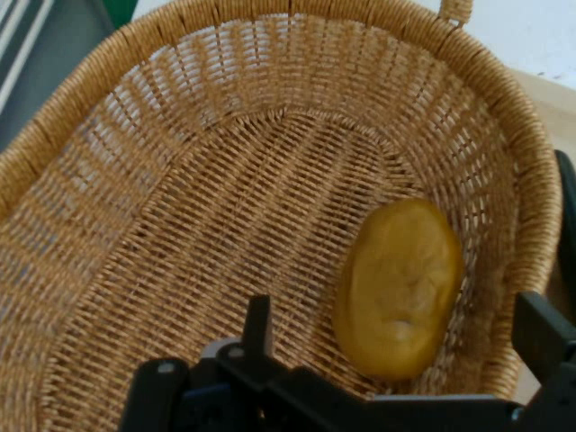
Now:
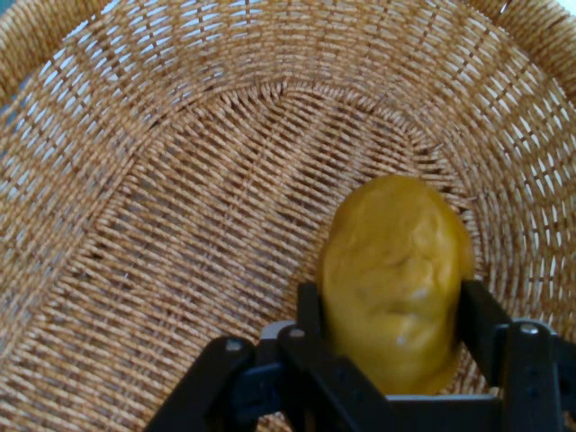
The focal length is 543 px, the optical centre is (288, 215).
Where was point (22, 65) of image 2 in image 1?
[93, 95]
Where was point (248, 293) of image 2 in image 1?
[251, 261]
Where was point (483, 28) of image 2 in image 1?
[429, 62]
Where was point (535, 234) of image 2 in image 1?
[475, 217]
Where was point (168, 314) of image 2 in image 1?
[191, 275]
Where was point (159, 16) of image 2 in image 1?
[191, 61]
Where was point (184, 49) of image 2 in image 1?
[210, 85]
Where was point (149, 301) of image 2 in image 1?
[178, 265]
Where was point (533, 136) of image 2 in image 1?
[472, 142]
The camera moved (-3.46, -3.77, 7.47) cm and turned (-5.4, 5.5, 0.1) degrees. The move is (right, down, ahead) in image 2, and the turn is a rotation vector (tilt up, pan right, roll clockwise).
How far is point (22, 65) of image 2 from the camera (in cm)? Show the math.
Same point in image 1: (93, 95)
Lens distortion: small
Without the rotation = (93, 95) rotated by (5.4, -5.5, -0.1) degrees = (25, 34)
Disparity in y = 34 - 65 = -31 px
Pixels from centre = 34 - 215 = -181 px
Depth = (focal length * move down - pixels from centre * move ahead) / disparity = (543 * (-3.77) - (-181) * 7.47) / (-31) = (-2047.11 - (-1352.07)) / (-31) = -695.04 / (-31) = 22.4 cm
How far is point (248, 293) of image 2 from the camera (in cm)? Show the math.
Same point in image 1: (251, 261)
Lens distortion: small
Without the rotation = (251, 261) rotated by (5.4, -5.5, -0.1) degrees = (198, 210)
Disparity in y = 210 - 293 = -83 px
Pixels from centre = 210 - 215 = -5 px
Depth = (focal length * move down - pixels from centre * move ahead) / disparity = (543 * (-3.77) - (-5) * 7.47) / (-83) = (-2047.11 - (-37.35)) / (-83) = -2009.76 / (-83) = 24.2 cm
